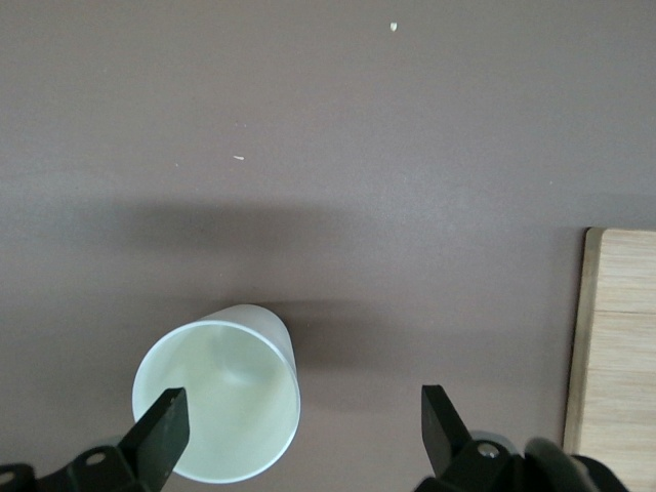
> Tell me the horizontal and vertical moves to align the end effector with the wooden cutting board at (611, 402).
19.1cm right; 4.9cm down.
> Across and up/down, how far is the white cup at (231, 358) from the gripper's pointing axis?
5.3cm left; 2.3cm down.
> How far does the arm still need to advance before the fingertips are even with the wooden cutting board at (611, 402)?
8.0cm.
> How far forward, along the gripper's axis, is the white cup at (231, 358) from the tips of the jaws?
9.1cm.
